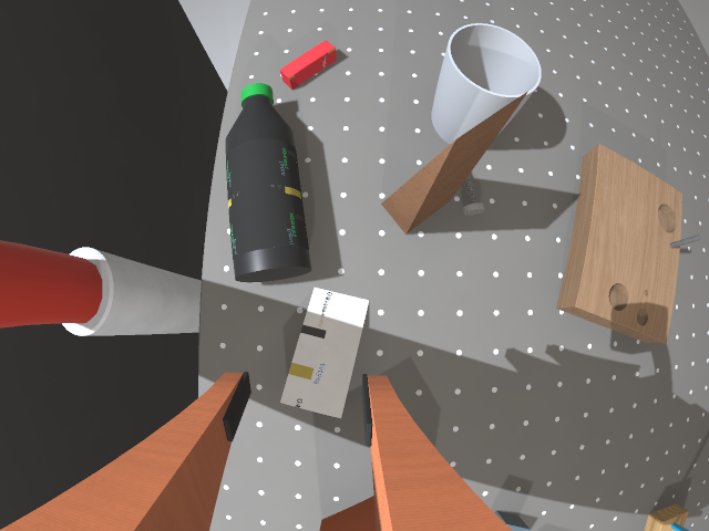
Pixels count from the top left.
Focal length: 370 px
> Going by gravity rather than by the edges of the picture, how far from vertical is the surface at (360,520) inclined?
0°
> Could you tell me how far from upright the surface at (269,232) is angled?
76°
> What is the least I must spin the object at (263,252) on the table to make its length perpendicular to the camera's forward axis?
81°
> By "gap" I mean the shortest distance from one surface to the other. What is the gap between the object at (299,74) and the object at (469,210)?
17 centimetres
